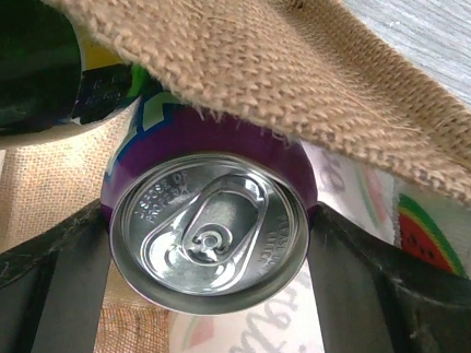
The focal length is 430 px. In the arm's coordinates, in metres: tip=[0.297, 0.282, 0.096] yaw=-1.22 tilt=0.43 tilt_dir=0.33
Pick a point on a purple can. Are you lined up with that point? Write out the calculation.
Purple can: at (209, 230)
Going straight down, the gripper lands at: (208, 209)
Error right in the image ≈ 0.000 m
Error up in the image ≈ 0.013 m (measured in the arm's xy plane; from this camera angle, the point appears below the landing spot)
Image right, in the arm's axes = (cos(yaw), sin(yaw)) = (cos(-1.22), sin(-1.22)) = (0.344, -0.939)
Image up, in the arm's axes = (-sin(yaw), cos(yaw)) = (0.939, 0.344)
Move = error right · image right + error up · image up = 0.000 · (0.344, -0.939) + 0.013 · (0.939, 0.344) = (0.012, 0.004) m
New position = tip + move = (0.297, 0.282) + (0.012, 0.004) = (0.309, 0.286) m
Length of the move = √(0.012² + 0.004²) = 0.013 m
Lined up (within 0.02 m)? 0.013 < 0.02, so yes
